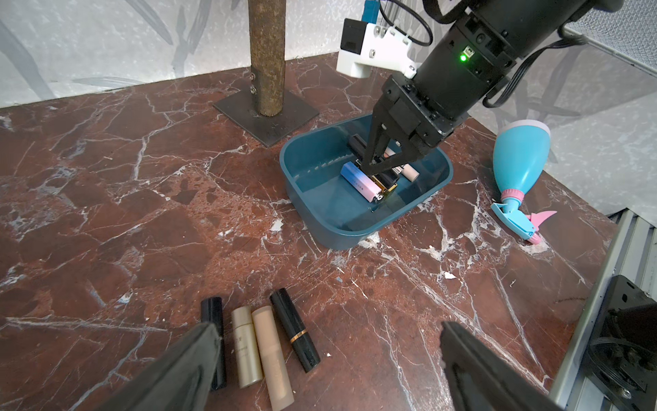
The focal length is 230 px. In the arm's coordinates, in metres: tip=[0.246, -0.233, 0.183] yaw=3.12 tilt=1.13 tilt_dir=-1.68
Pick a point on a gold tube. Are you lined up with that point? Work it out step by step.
Gold tube: at (245, 345)
Spot straight below the gripper: (295, 369)
Offset right in the image ≈ -0.050 m
Offset up in the image ≈ 0.016 m
Image right, in the arm's axes = (cos(yaw), sin(yaw)) = (cos(3.12), sin(3.12)) = (-1.000, 0.022)
Image up, in the arm's axes = (-sin(yaw), cos(yaw)) = (-0.022, -1.000)
Move = offset right · image right + offset up · image up = -0.050 · (-1.000, 0.022) + 0.016 · (-0.022, -1.000) = (0.050, -0.017) m
Target = tip + move = (0.246, -0.233) + (0.050, -0.017) = (0.296, -0.250) m
Distance to move = √(0.050² + (-0.017)²) = 0.053 m
Lined up (within 0.02 m)? 0.053 ≥ 0.02, so no
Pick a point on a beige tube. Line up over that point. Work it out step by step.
Beige tube: at (272, 355)
Spot straight below the gripper: (295, 369)
Offset right in the image ≈ -0.024 m
Offset up in the image ≈ 0.008 m
Image right, in the arm's axes = (cos(yaw), sin(yaw)) = (cos(3.12), sin(3.12)) = (-1.000, 0.022)
Image up, in the arm's axes = (-sin(yaw), cos(yaw)) = (-0.022, -1.000)
Move = offset right · image right + offset up · image up = -0.024 · (-1.000, 0.022) + 0.008 · (-0.022, -1.000) = (0.024, -0.009) m
Target = tip + move = (0.246, -0.233) + (0.024, -0.009) = (0.270, -0.242) m
Distance to move = √(0.024² + (-0.009)²) = 0.026 m
Lined up to begin with (within 0.02 m)? 0.026 ≥ 0.02, so no
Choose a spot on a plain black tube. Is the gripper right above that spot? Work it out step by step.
Plain black tube: at (213, 312)
Spot straight below the gripper: (295, 369)
Offset right in the image ≈ -0.087 m
Offset up in the image ≈ 0.042 m
Image right, in the arm's axes = (cos(yaw), sin(yaw)) = (cos(3.12), sin(3.12)) = (-1.000, 0.022)
Image up, in the arm's axes = (-sin(yaw), cos(yaw)) = (-0.022, -1.000)
Move = offset right · image right + offset up · image up = -0.087 · (-1.000, 0.022) + 0.042 · (-0.022, -1.000) = (0.086, -0.044) m
Target = tip + move = (0.246, -0.233) + (0.086, -0.044) = (0.332, -0.277) m
Distance to move = √(0.086² + (-0.044)²) = 0.097 m
Lined up (within 0.02 m)? 0.097 ≥ 0.02, so no
